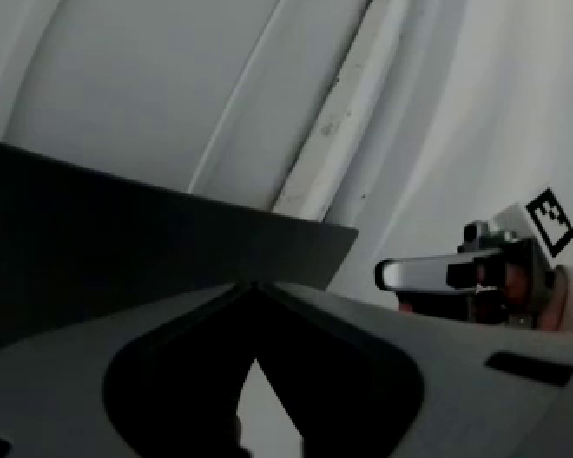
Compute the depth of the surface at (x=275, y=42) in camera coordinates. Tell me briefly. Answer: The depth of the surface at (x=275, y=42) is 388 mm.
How far away does the surface at (x=448, y=176) sit from the point where this was shot? Answer in a sentence. Answer: From the lens, the surface at (x=448, y=176) is about 850 mm away.
I'm checking: the surface at (x=243, y=61) further than 700 mm from the camera? Answer: no
Which has more distance from the camera: the surface at (x=249, y=261) or the surface at (x=375, y=167)? Answer in a sentence. Answer: As for the surface at (x=375, y=167) and the surface at (x=249, y=261), the farther away is the surface at (x=375, y=167).
Work out how far the surface at (x=341, y=193) is from the surface at (x=355, y=196). Answer in a sentence. Answer: A string stretched from the surface at (x=341, y=193) to the surface at (x=355, y=196) would measure 41 mm.
